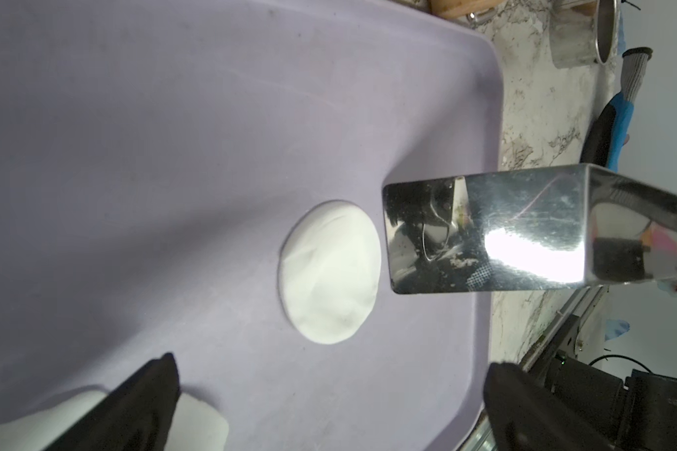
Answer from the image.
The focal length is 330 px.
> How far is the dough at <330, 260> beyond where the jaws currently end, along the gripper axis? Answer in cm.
6.5 centimetres along the approach axis.
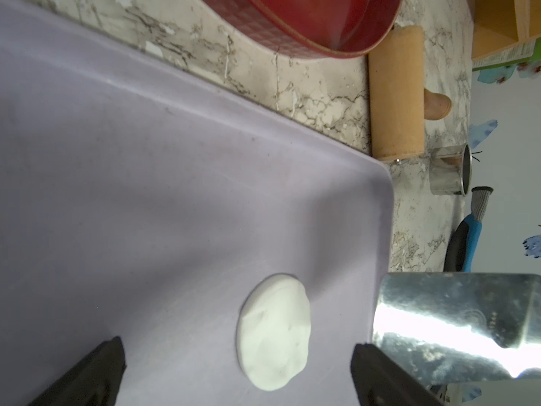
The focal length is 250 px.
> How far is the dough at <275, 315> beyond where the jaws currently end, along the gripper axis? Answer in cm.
5.0 centimetres along the approach axis.
